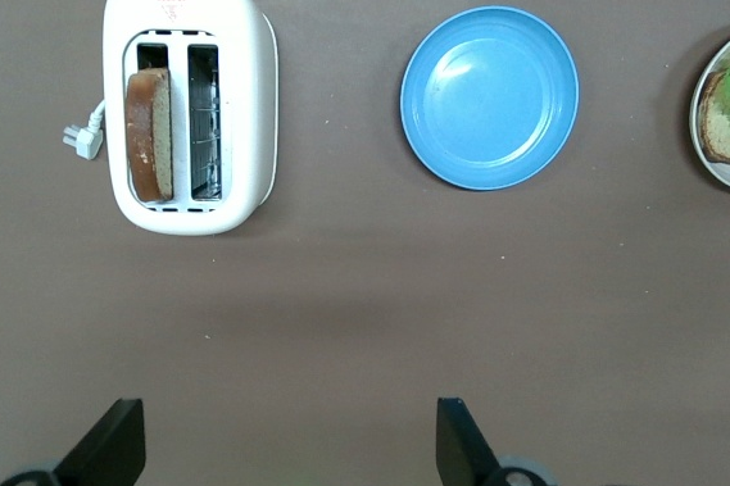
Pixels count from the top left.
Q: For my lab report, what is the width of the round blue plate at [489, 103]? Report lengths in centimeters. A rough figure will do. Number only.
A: 20
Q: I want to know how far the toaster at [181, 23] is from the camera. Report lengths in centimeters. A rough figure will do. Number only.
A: 40
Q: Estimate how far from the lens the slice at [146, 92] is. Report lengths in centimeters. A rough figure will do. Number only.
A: 36
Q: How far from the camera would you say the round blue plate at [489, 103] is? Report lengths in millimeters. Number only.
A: 564
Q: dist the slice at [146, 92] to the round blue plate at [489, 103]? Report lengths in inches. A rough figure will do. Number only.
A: 15
